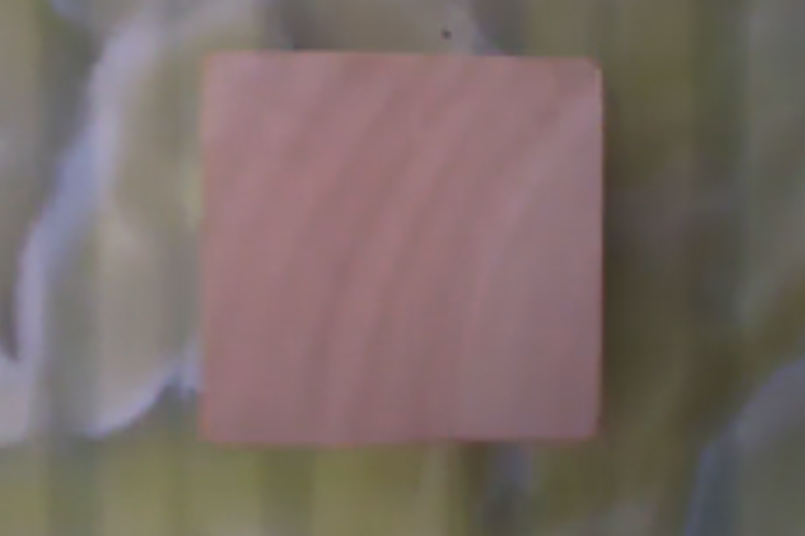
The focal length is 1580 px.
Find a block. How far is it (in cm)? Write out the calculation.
Position in the image: (397, 166)
Edges: (201, 250), (600, 250)
Size in pixels = 600 - 201 = 399 px
Actual size ≈ 4.9 cm
Distance from the camera = focal length · actual size / size in pixels = 1580 · 4.9 / 399 = 19.4 cm
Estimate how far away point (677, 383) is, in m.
0.297
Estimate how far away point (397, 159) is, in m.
0.192
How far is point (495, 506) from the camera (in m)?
0.298
